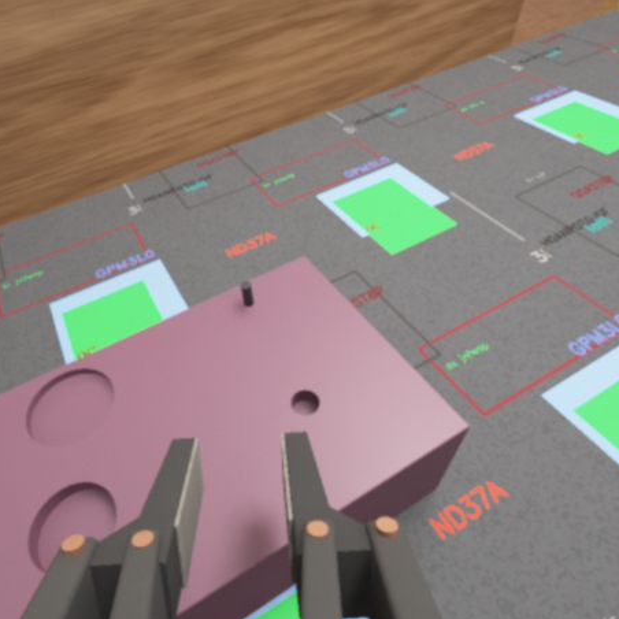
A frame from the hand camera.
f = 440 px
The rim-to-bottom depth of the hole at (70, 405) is 0.004 m.
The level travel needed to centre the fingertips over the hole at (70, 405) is 0.099 m.
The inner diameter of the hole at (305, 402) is 0.013 m.
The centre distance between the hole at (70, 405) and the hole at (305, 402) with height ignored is 0.109 m.
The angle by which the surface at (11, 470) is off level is 0°.
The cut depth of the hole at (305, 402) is 0.009 m.
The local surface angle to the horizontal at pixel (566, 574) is 0°.
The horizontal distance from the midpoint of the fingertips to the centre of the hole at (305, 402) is 0.047 m.
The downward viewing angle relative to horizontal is 49°.
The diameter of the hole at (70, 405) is 0.041 m.
